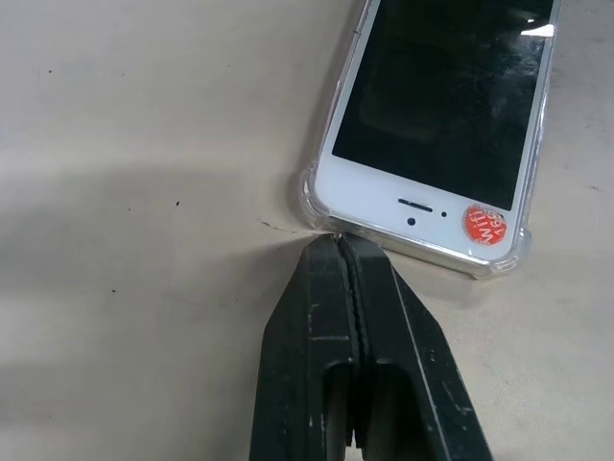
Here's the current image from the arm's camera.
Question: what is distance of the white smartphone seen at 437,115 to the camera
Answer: The camera is 105 mm from the white smartphone seen at 437,115.

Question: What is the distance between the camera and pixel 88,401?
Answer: Looks like 87 mm.

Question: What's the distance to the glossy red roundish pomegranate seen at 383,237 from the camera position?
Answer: This image doesn't seem to have a glossy red roundish pomegranate in it.

